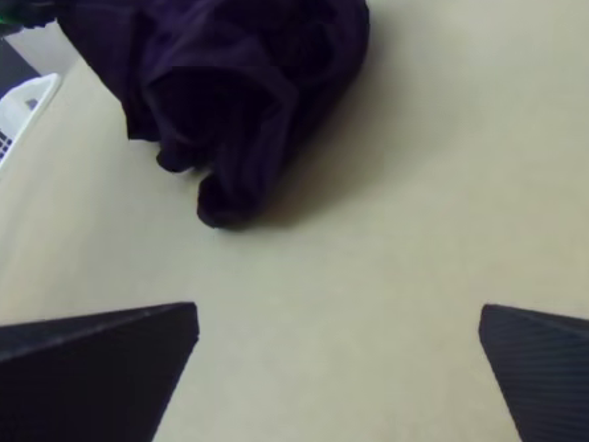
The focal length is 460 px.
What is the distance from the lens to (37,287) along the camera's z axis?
0.458 m

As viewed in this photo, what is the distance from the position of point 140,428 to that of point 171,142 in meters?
0.305

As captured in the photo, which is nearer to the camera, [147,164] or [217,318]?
[217,318]

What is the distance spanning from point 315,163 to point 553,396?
288mm

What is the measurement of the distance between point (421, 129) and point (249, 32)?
0.150 metres

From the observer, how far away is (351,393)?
0.244 metres

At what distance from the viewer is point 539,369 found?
0.075 m

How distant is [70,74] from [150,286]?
632 mm

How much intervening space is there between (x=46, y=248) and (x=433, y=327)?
1.478 ft

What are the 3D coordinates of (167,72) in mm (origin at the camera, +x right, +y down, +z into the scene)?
(-96, -109, 316)

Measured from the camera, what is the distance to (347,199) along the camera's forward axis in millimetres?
314

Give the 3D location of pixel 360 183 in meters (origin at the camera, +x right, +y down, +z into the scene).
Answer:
(0.046, -0.026, 0.316)

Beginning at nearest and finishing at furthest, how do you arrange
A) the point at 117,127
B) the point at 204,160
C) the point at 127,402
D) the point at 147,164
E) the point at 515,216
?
the point at 127,402
the point at 515,216
the point at 204,160
the point at 147,164
the point at 117,127

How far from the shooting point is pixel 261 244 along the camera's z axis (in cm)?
33.1

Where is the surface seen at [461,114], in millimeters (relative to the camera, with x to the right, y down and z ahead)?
(118, -76, 303)

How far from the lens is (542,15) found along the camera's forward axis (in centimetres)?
31.4

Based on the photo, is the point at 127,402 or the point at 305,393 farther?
the point at 305,393

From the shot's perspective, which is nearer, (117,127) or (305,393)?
(305,393)

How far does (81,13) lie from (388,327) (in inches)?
16.42

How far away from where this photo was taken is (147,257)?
387mm

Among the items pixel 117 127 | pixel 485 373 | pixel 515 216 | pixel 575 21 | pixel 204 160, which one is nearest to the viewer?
pixel 485 373

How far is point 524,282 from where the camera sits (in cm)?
22.6

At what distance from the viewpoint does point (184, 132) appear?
1.126ft
